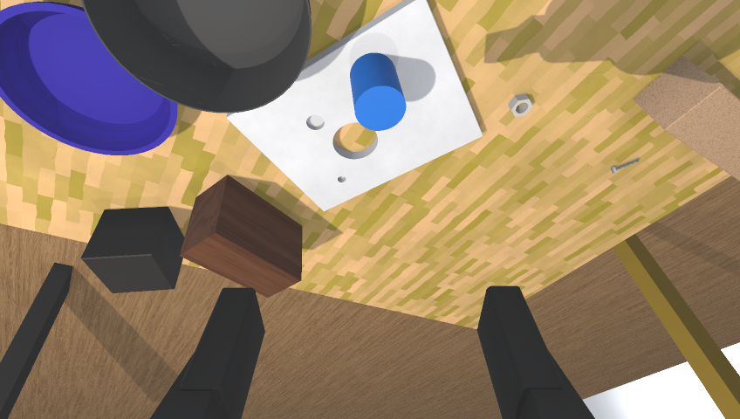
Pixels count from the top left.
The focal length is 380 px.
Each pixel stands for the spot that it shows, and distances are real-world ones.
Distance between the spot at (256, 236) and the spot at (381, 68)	7 in
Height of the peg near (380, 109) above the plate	2 in
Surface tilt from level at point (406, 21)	0 degrees
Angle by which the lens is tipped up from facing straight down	48 degrees
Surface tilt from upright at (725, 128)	90 degrees
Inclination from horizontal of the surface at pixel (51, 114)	65 degrees
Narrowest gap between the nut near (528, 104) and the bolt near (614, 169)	6 in
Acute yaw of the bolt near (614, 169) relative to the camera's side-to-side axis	27 degrees
